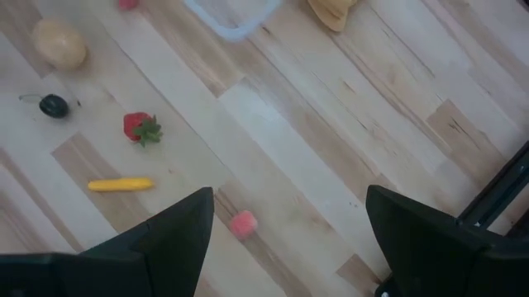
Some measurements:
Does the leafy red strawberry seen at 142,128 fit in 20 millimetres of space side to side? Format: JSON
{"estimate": false}
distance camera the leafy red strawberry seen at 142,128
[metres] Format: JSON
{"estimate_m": 0.275}
